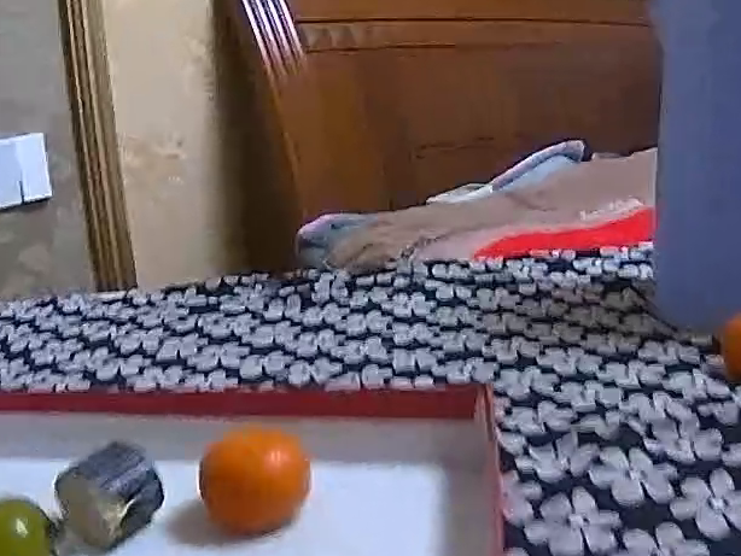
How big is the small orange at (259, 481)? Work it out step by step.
Real size ~ 4.2 cm
Edge pixels: (199, 481), (309, 481)
Size in pixels = 309 - 199 = 110 px
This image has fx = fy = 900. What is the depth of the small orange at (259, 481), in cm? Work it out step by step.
Distance from the camera = focal length * real size / size in pixels = 900 * 4.2 / 110 = 34.4 cm
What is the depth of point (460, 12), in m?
1.624
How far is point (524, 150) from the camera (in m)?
1.709
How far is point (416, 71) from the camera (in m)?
1.539
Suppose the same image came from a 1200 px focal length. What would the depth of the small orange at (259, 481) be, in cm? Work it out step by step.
Distance from the camera = focal length * real size / size in pixels = 1200 * 4.2 / 110 = 45.8 cm
